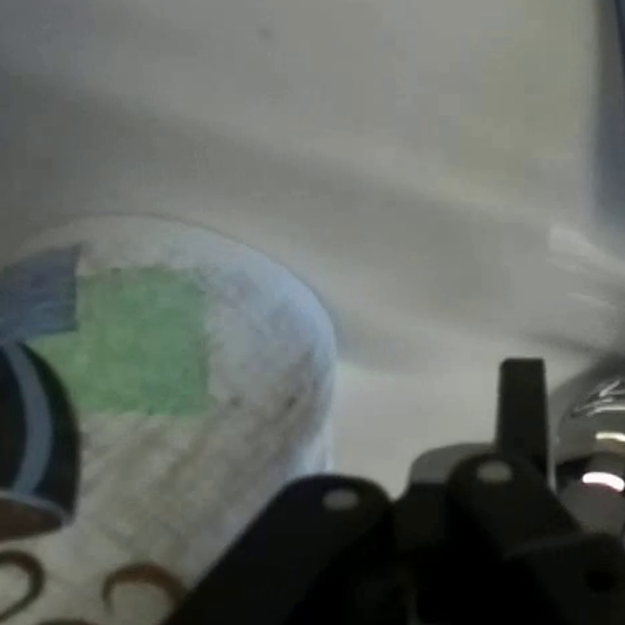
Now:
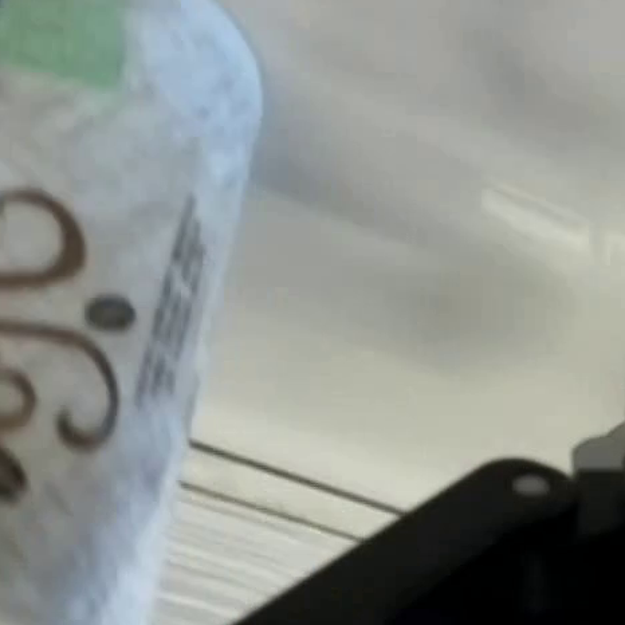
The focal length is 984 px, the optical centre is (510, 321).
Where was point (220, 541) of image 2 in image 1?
out of view
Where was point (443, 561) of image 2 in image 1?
on the gripper
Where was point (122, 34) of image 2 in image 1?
[201, 339]
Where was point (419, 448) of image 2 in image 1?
hidden
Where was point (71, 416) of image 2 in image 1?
out of view
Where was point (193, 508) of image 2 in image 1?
out of view
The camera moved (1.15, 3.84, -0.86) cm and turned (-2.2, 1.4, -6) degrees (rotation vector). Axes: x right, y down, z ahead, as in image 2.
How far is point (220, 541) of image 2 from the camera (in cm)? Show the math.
Match in image 1: out of view, so can't triangulate
Depth ≈ 35.3 cm
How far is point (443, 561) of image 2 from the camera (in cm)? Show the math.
Match in image 1: it moves with the camera, so can't triangulate
Depth ≈ 10.6 cm
